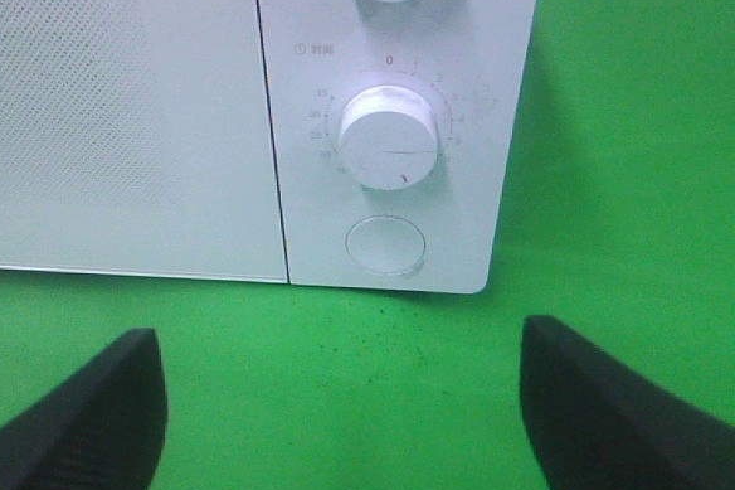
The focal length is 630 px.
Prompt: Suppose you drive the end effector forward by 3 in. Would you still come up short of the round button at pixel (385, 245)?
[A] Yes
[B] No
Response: [A] Yes

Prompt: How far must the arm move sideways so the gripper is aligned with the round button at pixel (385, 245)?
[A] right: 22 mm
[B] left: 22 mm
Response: [A] right: 22 mm

